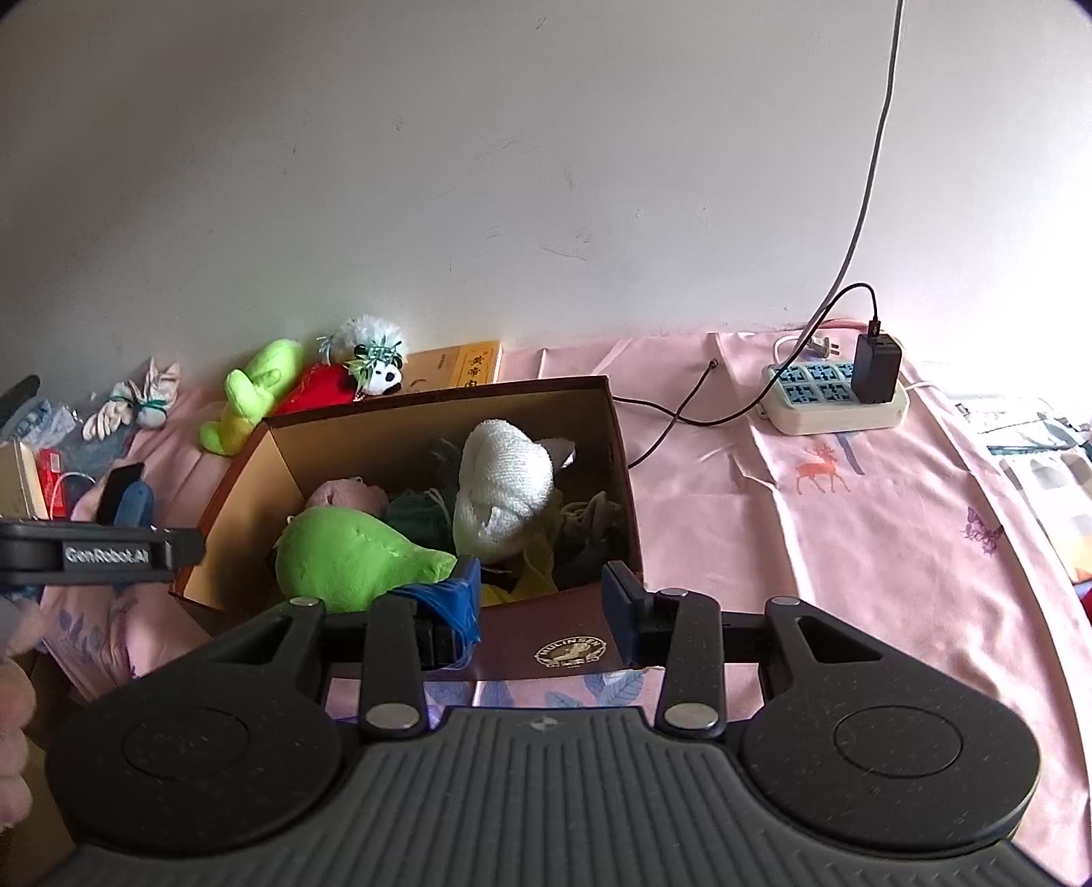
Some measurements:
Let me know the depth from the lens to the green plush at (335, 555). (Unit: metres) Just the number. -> 0.282
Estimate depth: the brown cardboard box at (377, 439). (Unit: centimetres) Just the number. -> 44.2
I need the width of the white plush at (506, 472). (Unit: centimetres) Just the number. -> 6.1
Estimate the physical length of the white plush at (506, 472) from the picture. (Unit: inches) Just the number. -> 3.7
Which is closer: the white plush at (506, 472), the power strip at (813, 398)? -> white plush
